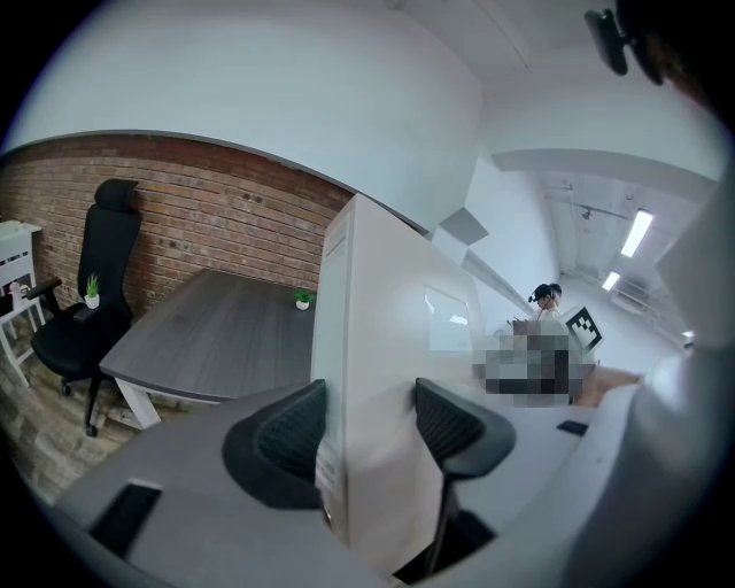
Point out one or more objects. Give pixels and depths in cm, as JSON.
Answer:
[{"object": "folder", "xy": [374, 379], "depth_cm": 8.8}]

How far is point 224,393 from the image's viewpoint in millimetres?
289

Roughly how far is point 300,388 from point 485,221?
140.8cm

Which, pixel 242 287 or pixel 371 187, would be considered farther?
pixel 371 187

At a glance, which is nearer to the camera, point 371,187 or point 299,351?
point 299,351

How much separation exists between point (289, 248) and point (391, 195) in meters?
0.679

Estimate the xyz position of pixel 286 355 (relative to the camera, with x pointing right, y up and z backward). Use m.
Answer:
(-0.258, -0.189, -0.495)

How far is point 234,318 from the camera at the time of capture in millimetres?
535

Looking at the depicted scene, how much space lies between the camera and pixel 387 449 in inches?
3.09

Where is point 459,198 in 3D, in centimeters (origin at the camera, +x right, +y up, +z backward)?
(58.1, 62.2, -94.5)

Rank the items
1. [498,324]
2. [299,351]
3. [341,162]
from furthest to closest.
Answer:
[498,324]
[341,162]
[299,351]

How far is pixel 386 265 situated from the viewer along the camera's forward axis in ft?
0.364

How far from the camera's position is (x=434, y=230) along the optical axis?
43.49 inches

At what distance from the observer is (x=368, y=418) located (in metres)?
0.078

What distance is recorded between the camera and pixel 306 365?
49.1cm

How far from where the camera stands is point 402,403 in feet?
0.306

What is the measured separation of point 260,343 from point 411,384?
545 millimetres

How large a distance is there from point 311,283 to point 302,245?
0.251 meters
